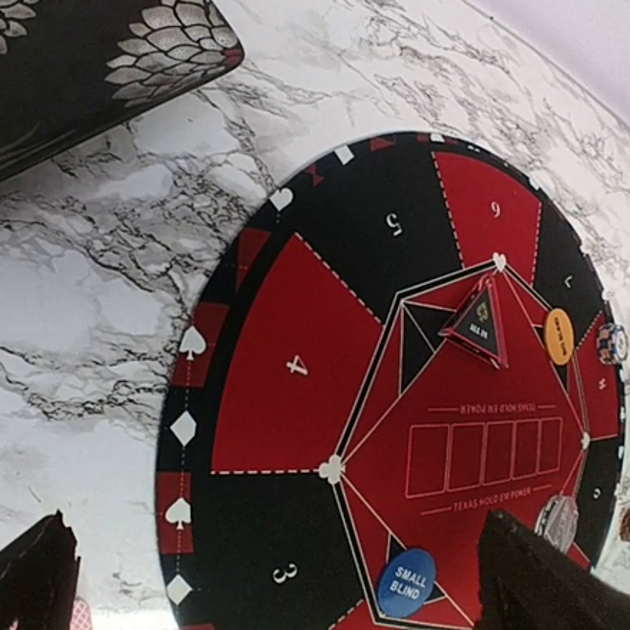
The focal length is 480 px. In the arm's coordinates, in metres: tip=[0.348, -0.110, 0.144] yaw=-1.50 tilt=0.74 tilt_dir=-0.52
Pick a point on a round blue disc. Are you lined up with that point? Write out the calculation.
Round blue disc: pixel (407, 580)
Where the gripper would land if it went straight down: (144, 453)
Gap right in the image ≈ 0.157 m
Gap up in the image ≈ -0.099 m
Image right, in the arm's axes = (cos(yaw), sin(yaw)) = (cos(-1.50), sin(-1.50)) = (0.071, -0.997)
Image up, in the arm's axes = (-sin(yaw), cos(yaw)) = (0.997, 0.071)
Move = gap right × image right + gap up × image up = 0.157 × (0.071, -0.997) + (-0.099) × (0.997, 0.071) = (-0.088, -0.164) m
Goal = tip + move = (0.348, -0.110) + (-0.088, -0.164) = (0.260, -0.274) m
Distance to move = √((-0.088)² + (-0.164)²) = 0.186 m
Lined up (within 0.02 m)? 0.186 ≥ 0.02, so no
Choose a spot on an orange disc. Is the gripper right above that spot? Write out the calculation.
Orange disc: pixel (559, 330)
Where the gripper would land if it went straight down: (144, 453)
Gap right in the image ≈ 0.342 m
Gap up in the image ≈ 0.063 m
Image right, in the arm's axes = (cos(yaw), sin(yaw)) = (cos(-1.50), sin(-1.50)) = (0.071, -0.997)
Image up, in the arm's axes = (-sin(yaw), cos(yaw)) = (0.997, 0.071)
Move = gap right × image right + gap up × image up = 0.342 × (0.071, -0.997) + 0.063 × (0.997, 0.071) = (0.087, -0.337) m
Goal = tip + move = (0.348, -0.110) + (0.087, -0.337) = (0.435, -0.447) m
Distance to move = √(0.087² + (-0.337)²) = 0.348 m
Lined up (within 0.02 m)? 0.348 ≥ 0.02, so no
